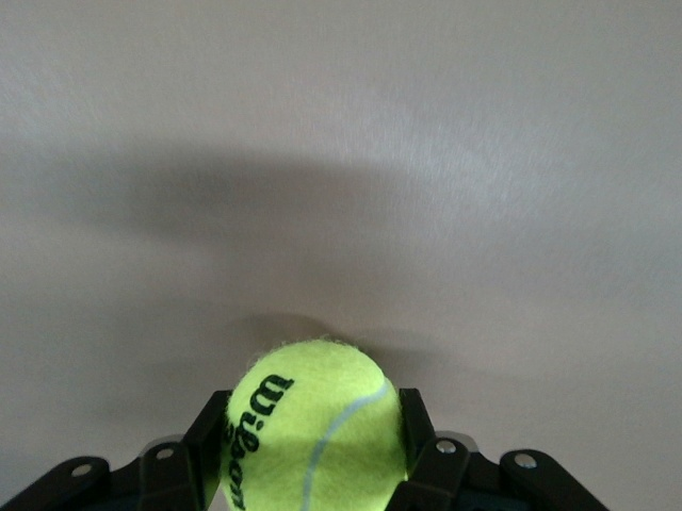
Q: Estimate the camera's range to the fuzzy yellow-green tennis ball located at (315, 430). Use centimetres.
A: 11.5 centimetres
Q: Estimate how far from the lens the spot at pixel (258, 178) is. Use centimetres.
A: 15.7 centimetres
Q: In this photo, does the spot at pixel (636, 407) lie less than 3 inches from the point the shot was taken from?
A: Nope
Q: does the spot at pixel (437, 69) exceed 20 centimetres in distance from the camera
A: Nope
